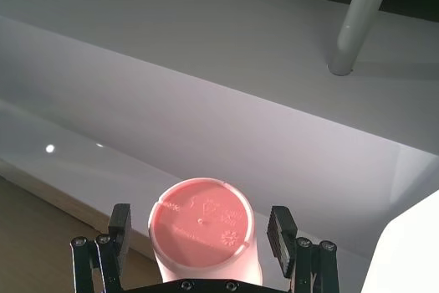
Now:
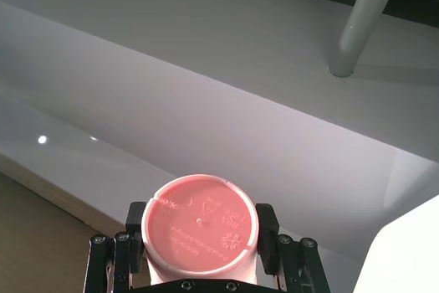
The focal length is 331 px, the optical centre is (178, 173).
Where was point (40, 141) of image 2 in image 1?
[48, 150]
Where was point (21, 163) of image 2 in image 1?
[30, 173]
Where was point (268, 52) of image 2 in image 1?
[268, 54]
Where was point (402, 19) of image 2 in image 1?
[400, 15]
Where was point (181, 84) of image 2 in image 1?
[183, 90]
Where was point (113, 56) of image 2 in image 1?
[115, 65]
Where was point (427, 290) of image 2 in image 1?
[434, 283]
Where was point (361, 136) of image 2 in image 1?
[363, 133]
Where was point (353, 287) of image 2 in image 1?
[363, 283]
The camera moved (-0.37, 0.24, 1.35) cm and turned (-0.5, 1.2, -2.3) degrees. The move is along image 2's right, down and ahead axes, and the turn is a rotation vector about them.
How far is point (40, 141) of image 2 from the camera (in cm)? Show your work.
In image 1: (48, 150)
Lens distortion: small
Without the rotation = (48, 150) rotated by (0.5, -1.2, 2.3) degrees = (41, 142)
Disparity in x = 41 - 40 = 1 px, too small to triangulate
Depth by eye ≈ 133.8 cm
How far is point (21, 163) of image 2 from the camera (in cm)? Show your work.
In image 1: (30, 173)
Lens distortion: small
Without the rotation = (30, 173) rotated by (0.5, -1.2, 2.3) degrees = (22, 164)
Disparity in x = 22 - 21 = 1 px, too small to triangulate
Depth by eye ≈ 129.3 cm
